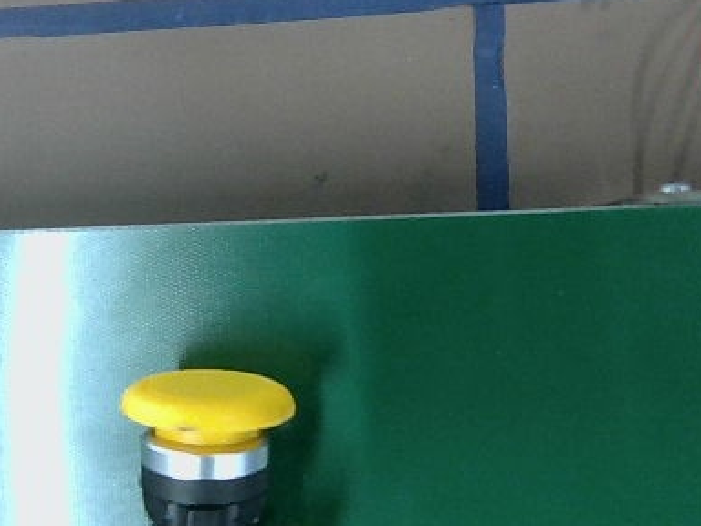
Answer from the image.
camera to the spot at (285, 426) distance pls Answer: Roughly 212 mm from the viewpoint.
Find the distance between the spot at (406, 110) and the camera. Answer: Roughly 278 mm.
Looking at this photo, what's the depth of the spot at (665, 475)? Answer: The spot at (665, 475) sits about 205 mm away.
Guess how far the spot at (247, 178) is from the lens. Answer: Roughly 281 mm.
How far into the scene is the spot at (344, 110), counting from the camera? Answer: The depth is 279 mm.
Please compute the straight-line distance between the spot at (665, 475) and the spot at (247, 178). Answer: It comes to 156 mm.
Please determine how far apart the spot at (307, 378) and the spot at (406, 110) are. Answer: Roughly 107 mm in a straight line.
